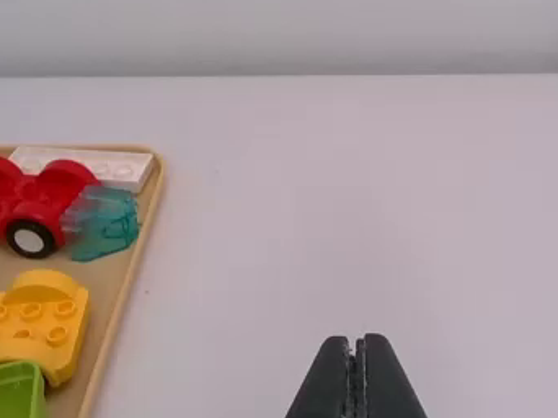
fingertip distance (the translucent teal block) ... 30.1cm
